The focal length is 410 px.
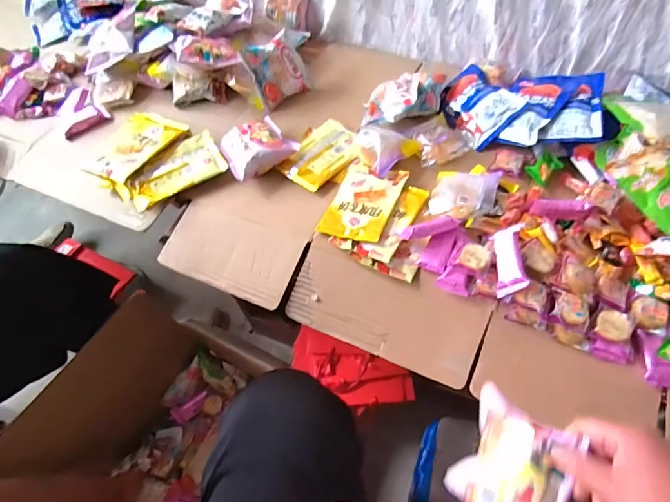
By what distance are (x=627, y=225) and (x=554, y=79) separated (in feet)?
1.05

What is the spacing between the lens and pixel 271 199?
0.68 metres

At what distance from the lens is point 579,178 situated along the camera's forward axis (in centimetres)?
66.1

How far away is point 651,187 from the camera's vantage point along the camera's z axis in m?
0.57

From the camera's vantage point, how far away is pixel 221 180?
70.5 cm

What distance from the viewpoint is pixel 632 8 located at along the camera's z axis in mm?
628

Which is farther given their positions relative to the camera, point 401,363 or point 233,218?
point 233,218

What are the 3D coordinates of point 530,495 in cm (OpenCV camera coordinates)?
(17.0, 21.1, 35.6)

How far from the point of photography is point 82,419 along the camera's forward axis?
28.31 inches

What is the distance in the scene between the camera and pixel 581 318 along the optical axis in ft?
1.67

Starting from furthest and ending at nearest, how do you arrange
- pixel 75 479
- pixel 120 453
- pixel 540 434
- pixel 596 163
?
pixel 120 453, pixel 75 479, pixel 596 163, pixel 540 434

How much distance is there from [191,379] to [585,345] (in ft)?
2.51

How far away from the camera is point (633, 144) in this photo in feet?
2.06

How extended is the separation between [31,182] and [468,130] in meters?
0.80

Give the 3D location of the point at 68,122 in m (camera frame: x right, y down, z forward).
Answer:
(-0.515, -0.252, 0.837)

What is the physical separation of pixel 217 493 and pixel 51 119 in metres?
0.77

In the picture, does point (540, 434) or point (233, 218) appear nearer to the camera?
point (540, 434)

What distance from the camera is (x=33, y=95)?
86.5 cm

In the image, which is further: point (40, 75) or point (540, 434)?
point (40, 75)

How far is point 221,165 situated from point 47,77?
46.6 cm

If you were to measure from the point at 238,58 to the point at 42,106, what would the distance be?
419 mm

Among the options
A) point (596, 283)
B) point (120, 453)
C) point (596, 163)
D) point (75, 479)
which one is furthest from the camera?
point (120, 453)

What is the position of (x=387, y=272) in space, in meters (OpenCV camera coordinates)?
(0.077, 0.030, 0.595)
